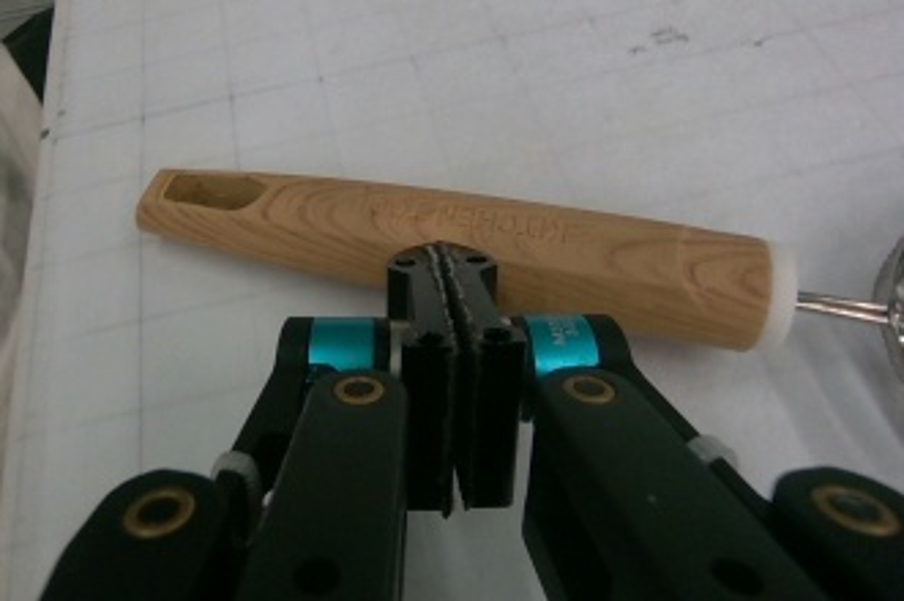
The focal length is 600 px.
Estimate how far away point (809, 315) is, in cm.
11.1
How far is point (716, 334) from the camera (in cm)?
9.9
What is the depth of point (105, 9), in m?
0.18
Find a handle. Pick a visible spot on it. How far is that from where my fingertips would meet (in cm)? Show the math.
Where the fingertips would meet: at (420, 307), depth ≈ 11.2 cm
Handle: at (342, 219), depth ≈ 10.4 cm
Ahead = object depth − fingertip depth = 10.4 − 11.2 = -0.8 cm
Right of the fingertips ≈ -1.4 cm
Down from the fingertips ≈ -1.6 cm
Distance = √(ahead² + right² + down²) = √((-0.8)² + (-1.4)² + (-1.6)²) = 2.3 cm
